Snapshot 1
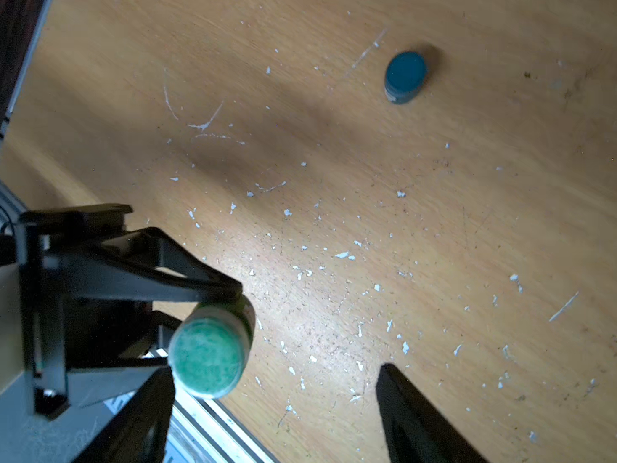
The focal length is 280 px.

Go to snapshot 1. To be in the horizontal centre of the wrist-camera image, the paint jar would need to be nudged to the right.
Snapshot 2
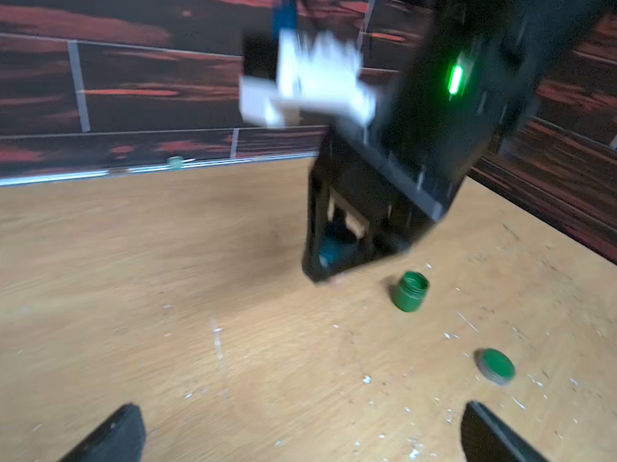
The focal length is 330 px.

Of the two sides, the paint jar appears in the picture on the right.
